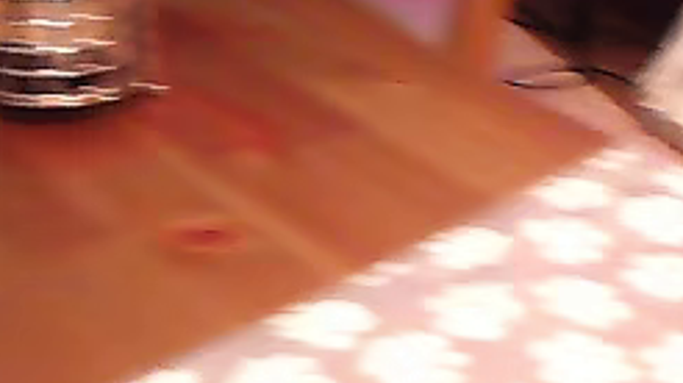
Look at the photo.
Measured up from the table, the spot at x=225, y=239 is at 0.0 centimeters.
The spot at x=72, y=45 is 3.8 centimeters above the table.
